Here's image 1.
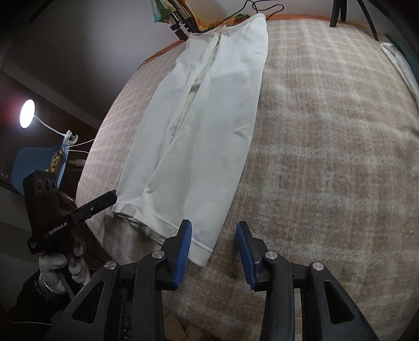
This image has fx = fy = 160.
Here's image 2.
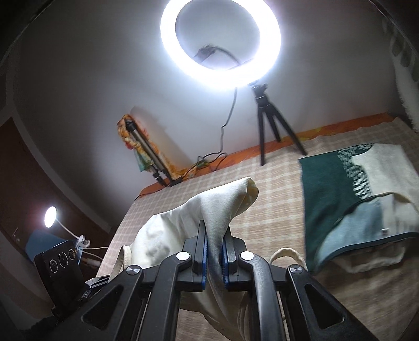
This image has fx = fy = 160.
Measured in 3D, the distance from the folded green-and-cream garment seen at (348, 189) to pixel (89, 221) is 196.5 centimetres.
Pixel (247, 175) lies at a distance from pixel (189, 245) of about 35.6 centimetres.
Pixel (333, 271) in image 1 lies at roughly 7.5 centimetres from the camera.
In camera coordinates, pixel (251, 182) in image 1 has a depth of 12.5 centimetres.
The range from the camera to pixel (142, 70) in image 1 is 43.9 centimetres.
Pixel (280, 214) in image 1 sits 10.7 centimetres from the camera.
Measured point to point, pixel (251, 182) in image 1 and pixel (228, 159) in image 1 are 3.0 centimetres apart.
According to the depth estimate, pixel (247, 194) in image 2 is 11.9 centimetres from the camera.
